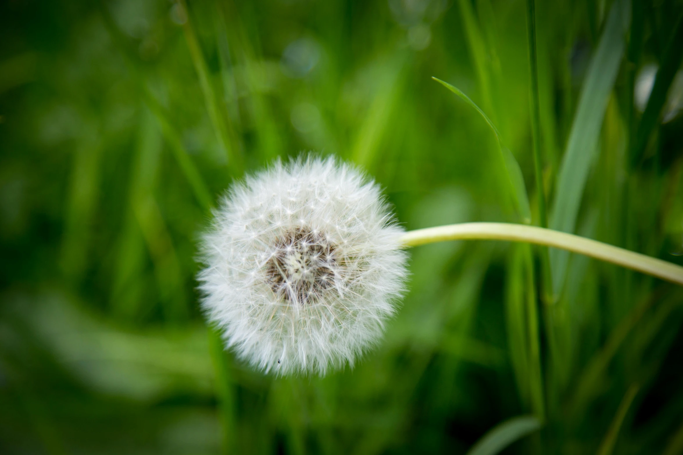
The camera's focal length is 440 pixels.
[request] Compute the depth of the white fluff ball in camera coordinates.
1) 3in
2) 2in
[reply] 1
[request] Which is at a greater distance from the camera, the point at (659, 315) or the point at (280, 264)?
1) the point at (659, 315)
2) the point at (280, 264)
[reply] 1
[request] What's the depth to the dark center of seed head?
1) 8in
2) 3in
[reply] 2
[request] Give the depth of the point at (569, 190) relative to the camera.
1) 4in
2) 1in
3) 2in
[reply] 1
[request] The point at (323, 264) — depth?
1) 3in
2) 6in
[reply] 1
